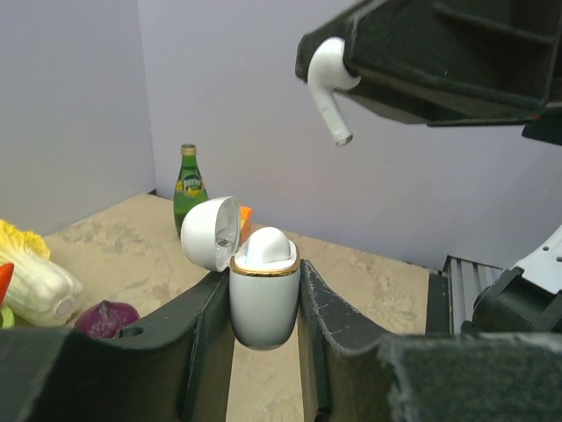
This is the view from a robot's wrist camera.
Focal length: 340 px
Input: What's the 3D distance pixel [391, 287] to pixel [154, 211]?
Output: It comes to 0.539 m.
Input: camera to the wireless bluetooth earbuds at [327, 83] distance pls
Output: 0.102 m.
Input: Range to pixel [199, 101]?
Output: It's 0.768 m away.
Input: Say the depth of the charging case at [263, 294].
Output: The camera is 0.102 m from the charging case at [263, 294].
